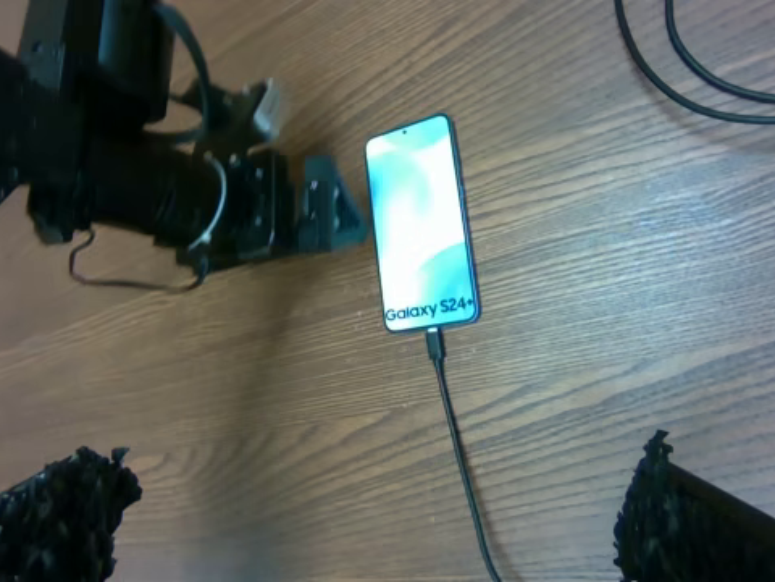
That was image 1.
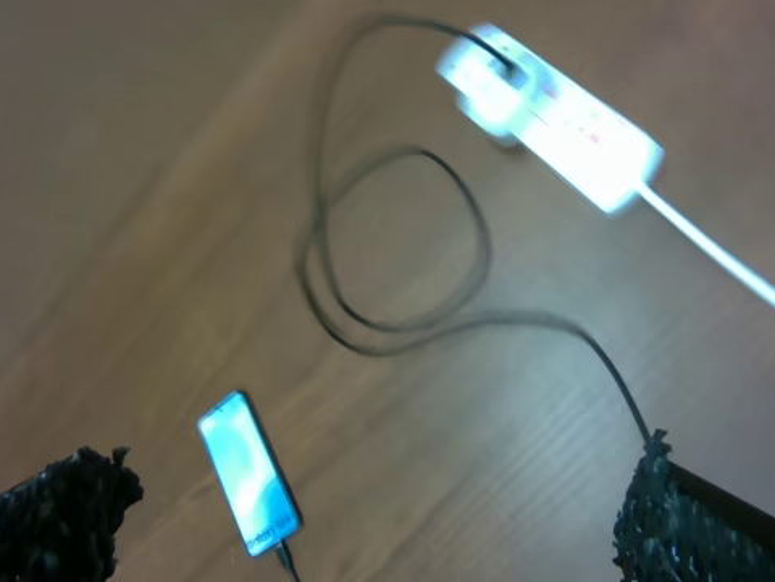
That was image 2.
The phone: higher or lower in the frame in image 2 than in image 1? lower
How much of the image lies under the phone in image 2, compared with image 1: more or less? less
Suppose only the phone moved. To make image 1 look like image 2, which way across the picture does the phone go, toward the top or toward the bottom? toward the bottom
